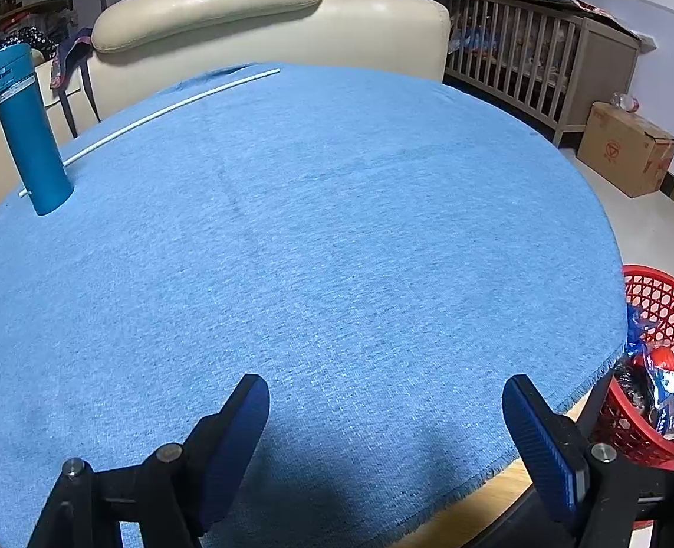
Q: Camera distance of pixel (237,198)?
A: 32.8 cm
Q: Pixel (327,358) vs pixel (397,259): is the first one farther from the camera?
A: no
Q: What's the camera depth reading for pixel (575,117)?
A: 150.8 cm
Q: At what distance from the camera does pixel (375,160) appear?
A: 36.8 cm
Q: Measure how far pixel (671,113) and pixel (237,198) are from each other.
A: 238.1 cm
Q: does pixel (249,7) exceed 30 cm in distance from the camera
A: yes
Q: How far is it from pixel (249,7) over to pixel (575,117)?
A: 174.2 cm
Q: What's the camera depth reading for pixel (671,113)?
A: 126.6 cm
